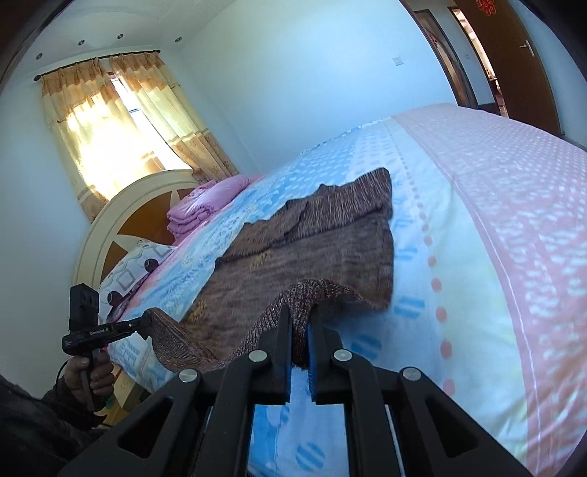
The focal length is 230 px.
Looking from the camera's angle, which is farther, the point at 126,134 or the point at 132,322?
the point at 126,134

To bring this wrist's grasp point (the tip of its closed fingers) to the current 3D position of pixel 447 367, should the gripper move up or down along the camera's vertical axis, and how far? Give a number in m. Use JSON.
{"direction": "down", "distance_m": 0.055}

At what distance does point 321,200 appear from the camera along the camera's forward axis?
0.50 meters

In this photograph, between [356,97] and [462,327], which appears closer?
[462,327]

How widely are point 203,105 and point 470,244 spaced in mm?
2805

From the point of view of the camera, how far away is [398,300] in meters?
0.21

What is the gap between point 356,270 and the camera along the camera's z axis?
266 mm

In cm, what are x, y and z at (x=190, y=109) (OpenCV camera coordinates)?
(-105.8, -143.5, 174.6)

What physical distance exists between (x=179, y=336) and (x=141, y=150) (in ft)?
5.75

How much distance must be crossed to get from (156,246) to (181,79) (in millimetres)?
2162

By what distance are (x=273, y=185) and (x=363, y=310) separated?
88.1 centimetres

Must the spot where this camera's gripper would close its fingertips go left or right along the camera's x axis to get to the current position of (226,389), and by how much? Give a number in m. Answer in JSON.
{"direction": "left", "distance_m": 0.022}

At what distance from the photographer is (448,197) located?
27.6 centimetres

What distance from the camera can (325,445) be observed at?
0.14 m

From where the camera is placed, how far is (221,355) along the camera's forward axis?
27.9 centimetres

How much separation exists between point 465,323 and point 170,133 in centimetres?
207.1

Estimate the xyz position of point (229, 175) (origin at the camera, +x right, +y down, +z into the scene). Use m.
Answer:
(-0.644, -0.760, 2.052)

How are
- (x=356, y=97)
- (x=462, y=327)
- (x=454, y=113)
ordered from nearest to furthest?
(x=462, y=327) < (x=454, y=113) < (x=356, y=97)

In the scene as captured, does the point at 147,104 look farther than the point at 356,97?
No

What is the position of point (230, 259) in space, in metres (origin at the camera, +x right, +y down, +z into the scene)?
(-0.157, 0.016, 0.532)

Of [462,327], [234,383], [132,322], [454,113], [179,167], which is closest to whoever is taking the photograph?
[234,383]

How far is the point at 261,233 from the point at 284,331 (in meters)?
0.47

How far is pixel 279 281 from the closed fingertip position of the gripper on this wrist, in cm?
21.3

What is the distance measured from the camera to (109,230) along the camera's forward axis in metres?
1.04

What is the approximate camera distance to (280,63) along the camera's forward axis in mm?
1761

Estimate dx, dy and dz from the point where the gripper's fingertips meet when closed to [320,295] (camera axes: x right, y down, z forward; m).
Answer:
(0.013, -0.013, -0.006)

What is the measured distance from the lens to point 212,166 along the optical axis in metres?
1.85
